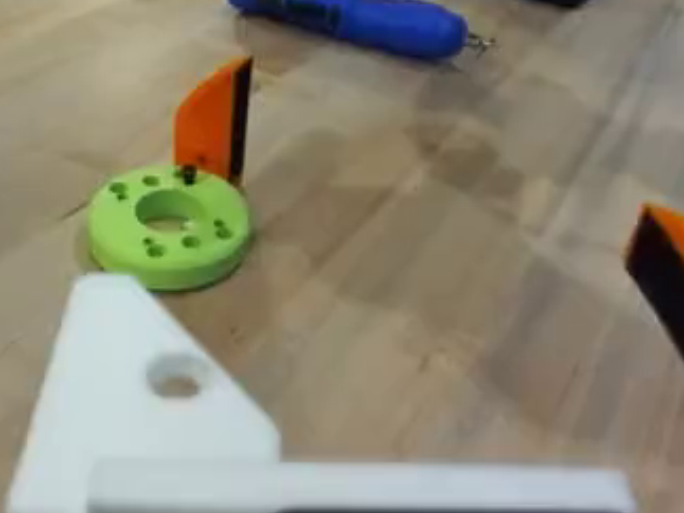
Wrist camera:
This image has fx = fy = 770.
Set the gripper width for the green disc located at (168, 225): how wide is it (centimetres)? Return JSON.
Answer:
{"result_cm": 8.7}
